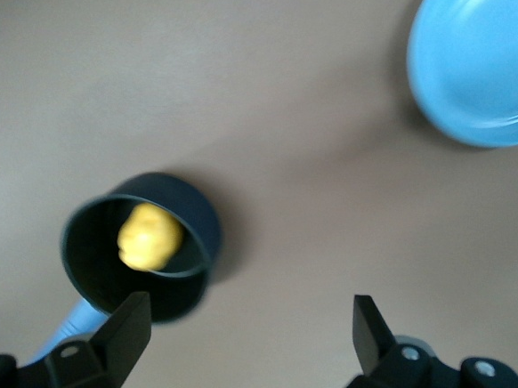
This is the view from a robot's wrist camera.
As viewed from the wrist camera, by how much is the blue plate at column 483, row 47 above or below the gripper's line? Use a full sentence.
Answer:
In the eye-in-hand camera, the up/down gap between the gripper's aim and the blue plate is 16.5 centimetres up.
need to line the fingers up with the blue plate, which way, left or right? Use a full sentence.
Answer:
Relative to the end effector, the blue plate falls on the right.
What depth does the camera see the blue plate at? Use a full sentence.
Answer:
The z-distance from the camera to the blue plate is 33.5 centimetres.
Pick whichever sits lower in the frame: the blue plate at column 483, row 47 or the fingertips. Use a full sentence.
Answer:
In the frame, the fingertips appear lower than the blue plate at column 483, row 47.
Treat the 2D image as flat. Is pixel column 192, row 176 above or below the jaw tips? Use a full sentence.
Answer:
Pixel column 192, row 176 appears above the jaw tips in the 2D image.
